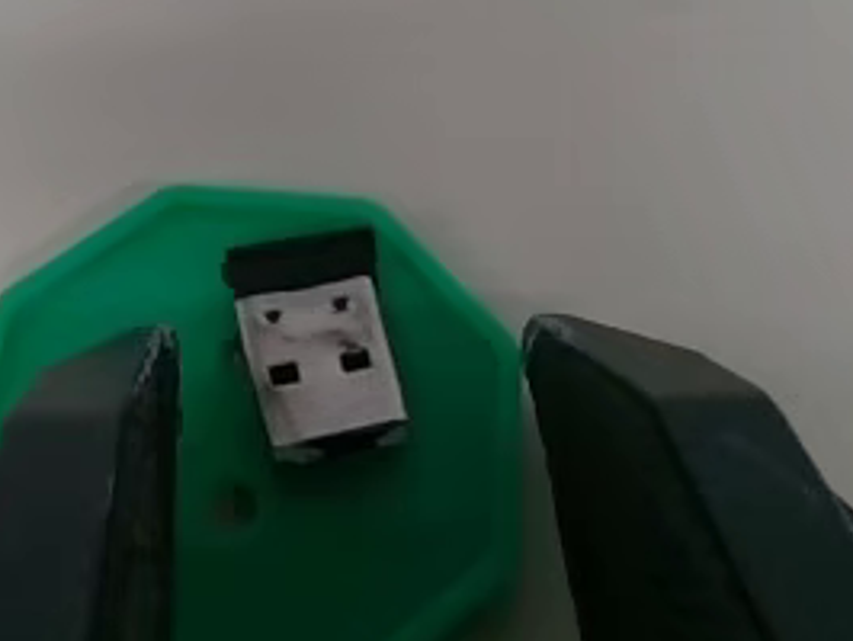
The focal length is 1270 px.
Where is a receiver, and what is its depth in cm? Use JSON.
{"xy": [315, 354], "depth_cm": 10.5}
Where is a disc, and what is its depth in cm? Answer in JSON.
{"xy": [267, 459], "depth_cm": 10.6}
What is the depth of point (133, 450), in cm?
7.5
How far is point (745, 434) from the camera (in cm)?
7.2
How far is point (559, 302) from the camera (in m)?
0.119
